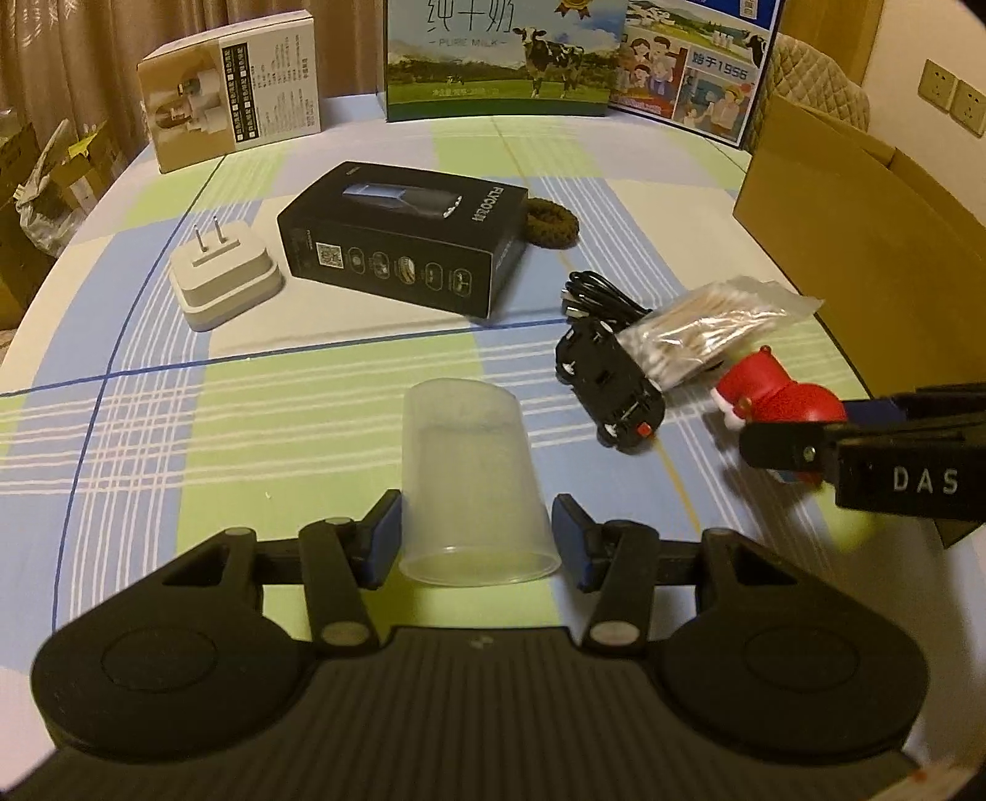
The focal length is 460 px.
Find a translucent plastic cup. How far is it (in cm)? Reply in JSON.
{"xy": [477, 527], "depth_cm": 13.1}
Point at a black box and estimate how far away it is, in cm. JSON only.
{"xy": [439, 240], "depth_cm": 21.4}
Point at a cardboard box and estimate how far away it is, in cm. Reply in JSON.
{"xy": [234, 87], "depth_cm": 32.4}
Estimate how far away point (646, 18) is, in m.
0.40
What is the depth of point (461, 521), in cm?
13.2
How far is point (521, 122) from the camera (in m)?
0.44
